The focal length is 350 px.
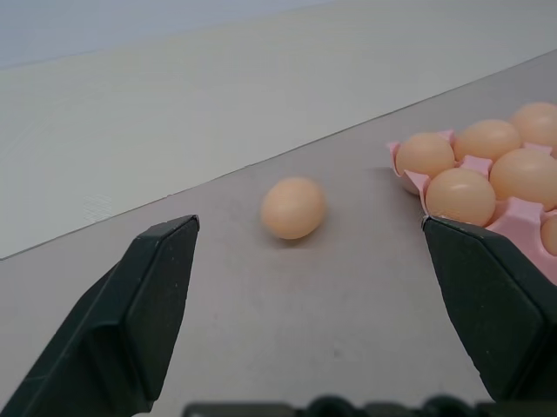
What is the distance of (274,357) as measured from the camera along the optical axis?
167 millimetres

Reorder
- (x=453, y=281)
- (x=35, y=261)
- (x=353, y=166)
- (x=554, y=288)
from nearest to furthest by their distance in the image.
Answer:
(x=554, y=288) → (x=453, y=281) → (x=35, y=261) → (x=353, y=166)

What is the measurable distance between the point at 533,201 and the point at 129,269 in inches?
8.78

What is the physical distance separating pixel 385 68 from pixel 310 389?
385 mm

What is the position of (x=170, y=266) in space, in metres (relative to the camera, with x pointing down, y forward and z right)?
(0.013, 0.079, -0.025)

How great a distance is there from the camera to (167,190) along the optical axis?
0.857 ft

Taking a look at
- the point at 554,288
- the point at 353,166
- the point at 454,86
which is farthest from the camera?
the point at 454,86

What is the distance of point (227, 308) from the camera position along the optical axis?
0.187m

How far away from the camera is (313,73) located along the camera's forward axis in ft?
1.343

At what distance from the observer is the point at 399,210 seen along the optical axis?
0.239 meters

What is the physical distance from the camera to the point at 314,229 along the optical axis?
0.745 feet

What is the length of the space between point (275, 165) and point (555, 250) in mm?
191

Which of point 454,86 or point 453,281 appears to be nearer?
point 453,281

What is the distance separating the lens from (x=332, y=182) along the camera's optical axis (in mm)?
262

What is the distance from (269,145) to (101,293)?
24.9 centimetres

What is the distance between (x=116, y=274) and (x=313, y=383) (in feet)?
0.402

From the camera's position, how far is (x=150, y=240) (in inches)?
3.06

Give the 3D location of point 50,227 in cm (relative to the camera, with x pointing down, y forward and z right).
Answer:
(1.2, 23.6, -16.0)

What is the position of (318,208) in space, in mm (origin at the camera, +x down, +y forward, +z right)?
(-2, 201, 23)

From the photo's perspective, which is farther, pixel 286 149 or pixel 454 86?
pixel 454 86

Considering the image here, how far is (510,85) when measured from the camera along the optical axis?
0.379 meters

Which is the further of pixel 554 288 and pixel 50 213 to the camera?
pixel 50 213

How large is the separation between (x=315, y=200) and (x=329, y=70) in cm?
27.2
